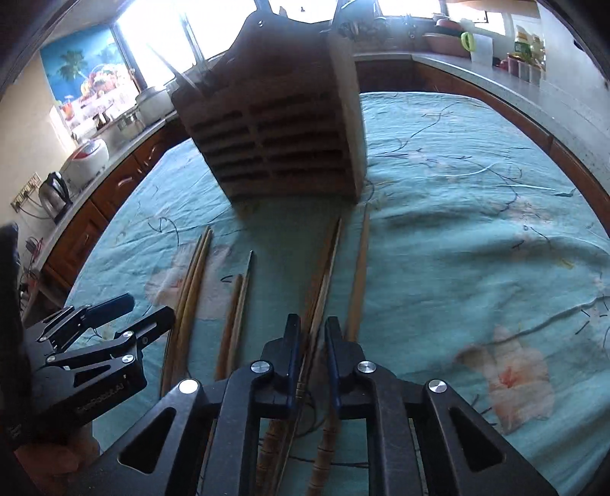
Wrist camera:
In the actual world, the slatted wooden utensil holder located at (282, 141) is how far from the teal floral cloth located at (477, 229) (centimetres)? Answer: ~16 centimetres
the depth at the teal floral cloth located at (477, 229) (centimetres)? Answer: ~14 centimetres
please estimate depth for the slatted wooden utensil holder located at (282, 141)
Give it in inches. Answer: ~6 inches
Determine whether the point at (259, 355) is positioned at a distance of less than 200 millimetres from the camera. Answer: yes
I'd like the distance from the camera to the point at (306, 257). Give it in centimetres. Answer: ~17 centimetres
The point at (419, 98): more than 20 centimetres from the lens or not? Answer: yes
